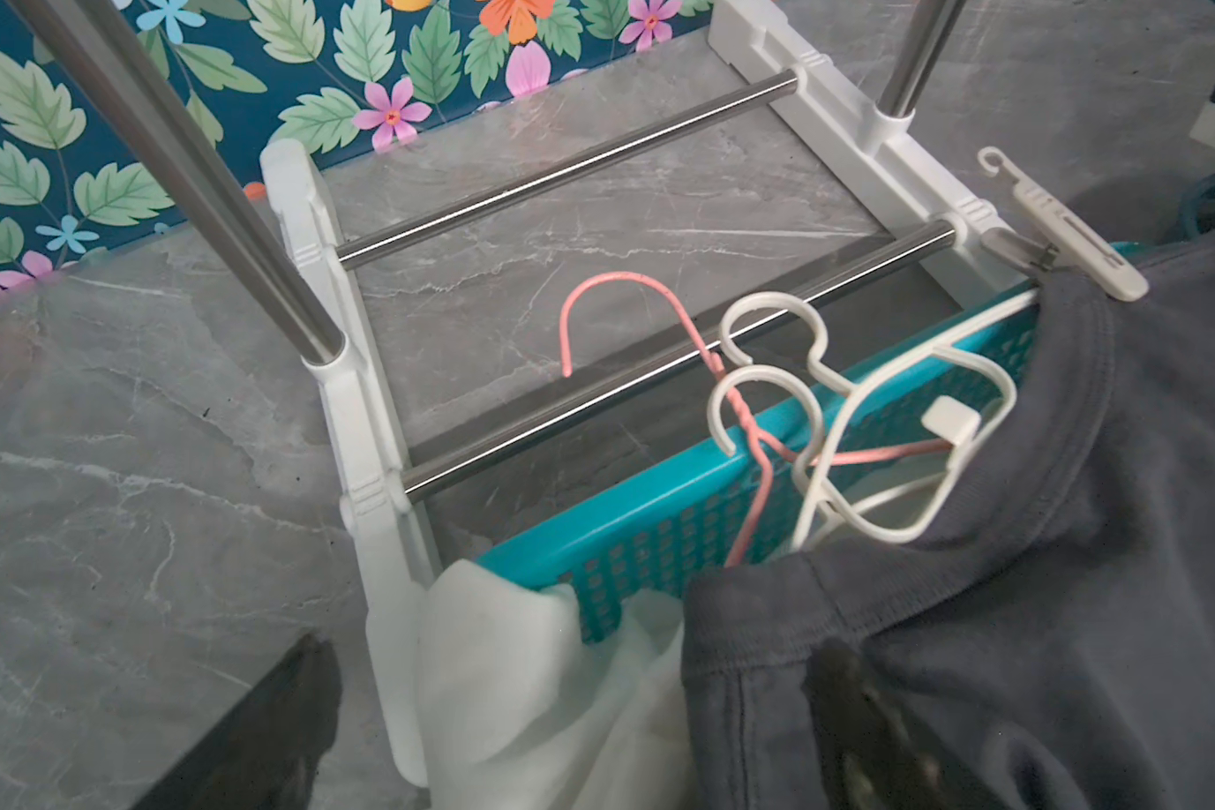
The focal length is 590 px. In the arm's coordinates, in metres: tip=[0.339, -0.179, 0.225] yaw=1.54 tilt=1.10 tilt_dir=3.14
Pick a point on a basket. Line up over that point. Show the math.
Basket: at (659, 544)
Going straight down, the gripper lands at: (599, 726)
Offset right in the picture ~ 0.024 m
Offset up in the picture ~ 0.059 m
Picture right, in the arm's axes = (cos(yaw), sin(yaw)) = (cos(1.54), sin(1.54)) = (0.031, 1.000)
Picture up, in the arm's axes = (-sin(yaw), cos(yaw)) = (-1.000, 0.031)
Move = offset right * picture right + offset up * picture up = 0.024 * (0.031, 1.000) + 0.059 * (-1.000, 0.031) = (-0.058, 0.026) m
New position = tip + move = (0.339, -0.179) + (-0.058, 0.026) = (0.281, -0.153) m
Length of the move = sqrt((-0.058)**2 + 0.026**2) = 0.064 m
Already lined up (within 0.02 m)? 0.064 >= 0.02, so no
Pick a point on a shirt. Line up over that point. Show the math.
Shirt: at (1181, 534)
Going straight down, the gripper lands at: (599, 726)
Offset right in the picture ~ 0.163 m
Offset up in the picture ~ 0.037 m
Picture right, in the arm's axes = (cos(yaw), sin(yaw)) = (cos(1.54), sin(1.54)) = (0.031, 1.000)
Picture up, in the arm's axes = (-sin(yaw), cos(yaw)) = (-1.000, 0.031)
Move = offset right * picture right + offset up * picture up = 0.163 * (0.031, 1.000) + 0.037 * (-1.000, 0.031) = (-0.032, 0.164) m
New position = tip + move = (0.339, -0.179) + (-0.032, 0.164) = (0.307, -0.015) m
Length of the move = sqrt((-0.032)**2 + 0.164**2) = 0.167 m
Already lined up (within 0.02 m)? 0.167 >= 0.02, so no
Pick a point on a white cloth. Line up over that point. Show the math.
White cloth: at (523, 680)
Going straight down, the gripper lands at: (599, 726)
Offset right in the picture ~ -0.023 m
Offset up in the picture ~ 0.011 m
Picture right, in the arm's axes = (cos(yaw), sin(yaw)) = (cos(1.54), sin(1.54)) = (0.031, 1.000)
Picture up, in the arm's axes = (-sin(yaw), cos(yaw)) = (-1.000, 0.031)
Move = offset right * picture right + offset up * picture up = -0.023 * (0.031, 1.000) + 0.011 * (-1.000, 0.031) = (-0.012, -0.023) m
New position = tip + move = (0.339, -0.179) + (-0.012, -0.023) = (0.327, -0.202) m
Length of the move = sqrt((-0.012)**2 + (-0.023)**2) = 0.026 m
Already lined up (within 0.02 m)? 0.026 >= 0.02, so no
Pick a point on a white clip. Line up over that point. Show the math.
White clip: at (1063, 232)
Going straight down, the gripper lands at: (599, 726)
Offset right in the picture ~ 0.189 m
Offset up in the picture ~ 0.152 m
Picture right, in the arm's axes = (cos(yaw), sin(yaw)) = (cos(1.54), sin(1.54)) = (0.031, 1.000)
Picture up, in the arm's axes = (-sin(yaw), cos(yaw)) = (-1.000, 0.031)
Move = offset right * picture right + offset up * picture up = 0.189 * (0.031, 1.000) + 0.152 * (-1.000, 0.031) = (-0.146, 0.194) m
New position = tip + move = (0.339, -0.179) + (-0.146, 0.194) = (0.193, 0.015) m
Length of the move = sqrt((-0.146)**2 + 0.194**2) = 0.243 m
Already lined up (within 0.02 m)? 0.243 >= 0.02, so no
